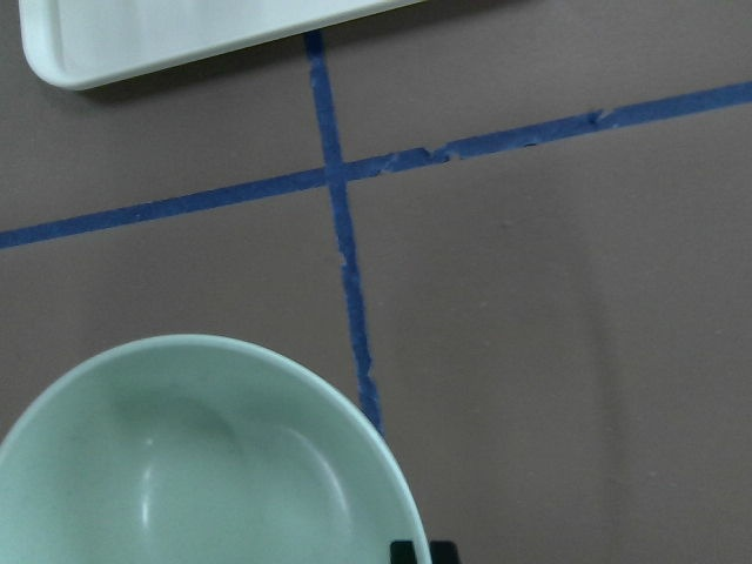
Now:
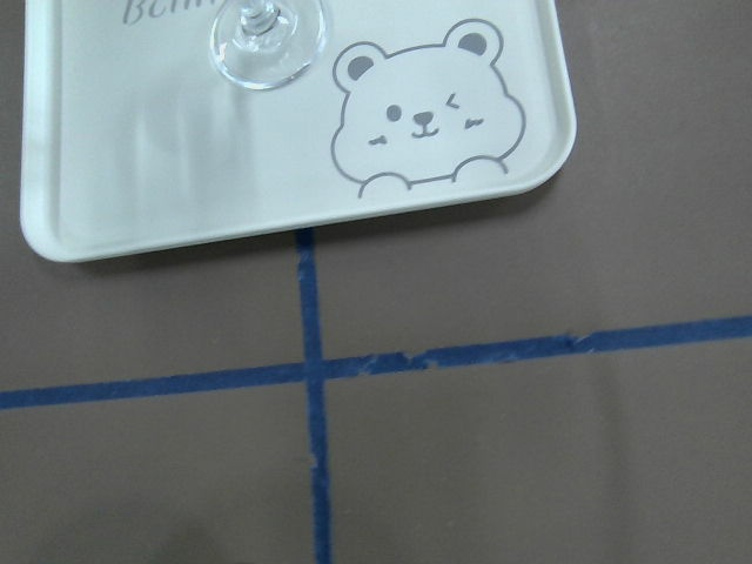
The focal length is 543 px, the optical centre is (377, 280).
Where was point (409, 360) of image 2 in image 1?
[431, 153]
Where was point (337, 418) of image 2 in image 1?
[362, 218]
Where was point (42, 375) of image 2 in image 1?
[64, 207]
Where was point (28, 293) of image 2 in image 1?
[39, 128]
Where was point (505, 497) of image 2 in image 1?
[533, 275]
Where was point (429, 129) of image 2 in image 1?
out of view
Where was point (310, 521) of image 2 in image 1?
[343, 316]
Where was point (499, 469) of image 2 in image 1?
[526, 250]
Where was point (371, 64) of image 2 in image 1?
out of view
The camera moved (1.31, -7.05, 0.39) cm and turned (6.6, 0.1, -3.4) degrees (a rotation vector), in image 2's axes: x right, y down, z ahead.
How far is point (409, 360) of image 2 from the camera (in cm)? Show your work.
Match in image 1: (431, 153)
Lens distortion: small
Corrected for the turn = (431, 153) rotated by (-6.6, -0.1, 3.4) degrees = (434, 221)
Shift in y = 221 - 360 = -139 px
Pixels from centre = 221 - 280 = -59 px
Depth = (focal length * move down - pixels from centre * move ahead) / shift = (543 * (-7.05) - (-59) * 0.39) / (-139) = (-3828.15 - (-23.01)) / (-139) = -3805.14 / (-139) = 27.4 cm
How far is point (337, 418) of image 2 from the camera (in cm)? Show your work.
Match in image 1: (362, 218)
Lens distortion: small
Corrected for the turn = (362, 218) rotated by (-6.6, -0.1, 3.4) degrees = (363, 280)
Shift in y = 280 - 418 = -138 px
Pixels from centre = 280 - 280 = 0 px
Depth = (focal length * move down - pixels from centre * move ahead) / shift = (543 * (-7.05) - 0 * 0.39) / (-138) = (-3828.15 - 0) / (-138) = -3828.15 / (-138) = 27.7 cm
